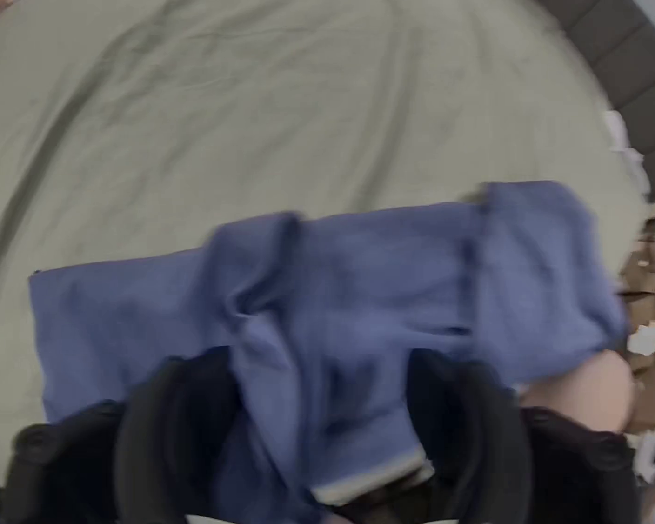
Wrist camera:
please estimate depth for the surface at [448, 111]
7.2in
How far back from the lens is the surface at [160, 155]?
5.1in
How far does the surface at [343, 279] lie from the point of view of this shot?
5.8in
